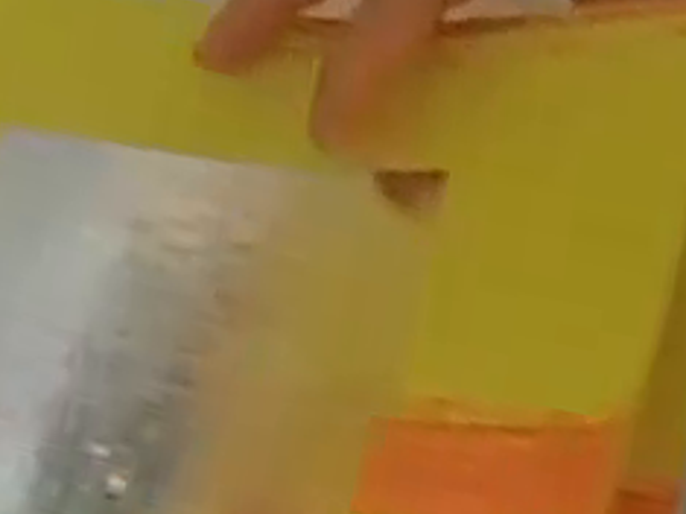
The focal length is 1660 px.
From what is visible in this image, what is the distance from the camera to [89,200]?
1.214ft

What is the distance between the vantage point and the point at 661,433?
0.331 meters

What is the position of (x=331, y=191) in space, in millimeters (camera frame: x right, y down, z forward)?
(-2, -14, 353)

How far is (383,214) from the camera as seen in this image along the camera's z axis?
1.141ft

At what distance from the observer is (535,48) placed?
337 millimetres

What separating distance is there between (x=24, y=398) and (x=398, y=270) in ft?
0.280

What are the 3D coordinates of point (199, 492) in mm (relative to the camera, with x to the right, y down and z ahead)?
(-29, 48, 343)

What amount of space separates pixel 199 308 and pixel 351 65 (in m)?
0.061

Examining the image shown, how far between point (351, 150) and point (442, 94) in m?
0.023

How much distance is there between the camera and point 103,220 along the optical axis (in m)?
0.368

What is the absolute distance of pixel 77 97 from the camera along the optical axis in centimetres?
37.5

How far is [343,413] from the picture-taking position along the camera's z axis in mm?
338

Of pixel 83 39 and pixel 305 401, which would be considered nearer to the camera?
pixel 305 401

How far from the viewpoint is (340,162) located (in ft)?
1.156

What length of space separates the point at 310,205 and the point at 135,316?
0.045 m

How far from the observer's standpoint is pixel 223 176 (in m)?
0.363

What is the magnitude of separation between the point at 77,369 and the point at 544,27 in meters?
0.123

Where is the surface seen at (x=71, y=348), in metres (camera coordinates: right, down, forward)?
(-0.058, 0.020, 0.362)

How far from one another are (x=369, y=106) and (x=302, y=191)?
0.024 meters

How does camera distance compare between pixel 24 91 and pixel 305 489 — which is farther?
pixel 24 91
